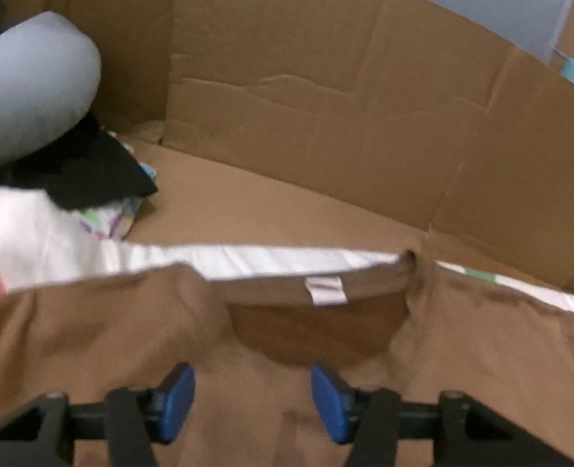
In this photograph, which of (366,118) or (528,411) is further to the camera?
(366,118)

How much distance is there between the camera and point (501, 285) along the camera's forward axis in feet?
1.004

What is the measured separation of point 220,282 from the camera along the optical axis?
0.234m

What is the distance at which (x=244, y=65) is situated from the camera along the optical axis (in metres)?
0.321

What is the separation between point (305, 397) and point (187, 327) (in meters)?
0.076

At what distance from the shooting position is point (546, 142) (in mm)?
294

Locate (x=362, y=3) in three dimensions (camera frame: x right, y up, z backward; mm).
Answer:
(65, 189, -267)

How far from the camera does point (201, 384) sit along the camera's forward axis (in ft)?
0.607

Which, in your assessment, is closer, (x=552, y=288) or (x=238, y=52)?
(x=238, y=52)

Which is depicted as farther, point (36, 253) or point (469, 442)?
point (36, 253)

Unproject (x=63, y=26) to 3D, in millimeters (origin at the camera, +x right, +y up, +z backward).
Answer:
(-177, 178, -241)

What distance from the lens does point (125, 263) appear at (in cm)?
23.1

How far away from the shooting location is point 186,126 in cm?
37.0

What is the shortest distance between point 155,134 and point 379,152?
0.231 metres

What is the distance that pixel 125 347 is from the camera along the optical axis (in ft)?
0.591

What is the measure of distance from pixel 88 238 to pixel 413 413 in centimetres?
21.4

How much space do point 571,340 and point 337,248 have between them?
0.266 m

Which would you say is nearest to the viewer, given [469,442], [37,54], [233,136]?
[469,442]

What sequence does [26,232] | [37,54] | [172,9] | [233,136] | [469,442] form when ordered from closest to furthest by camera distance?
[469,442], [26,232], [37,54], [172,9], [233,136]

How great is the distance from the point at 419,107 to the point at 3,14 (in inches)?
16.26

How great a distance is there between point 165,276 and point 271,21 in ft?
0.750

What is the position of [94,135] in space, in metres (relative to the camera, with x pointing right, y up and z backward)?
(-0.160, 0.087, -0.286)

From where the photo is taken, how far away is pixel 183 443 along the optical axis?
6.37 inches
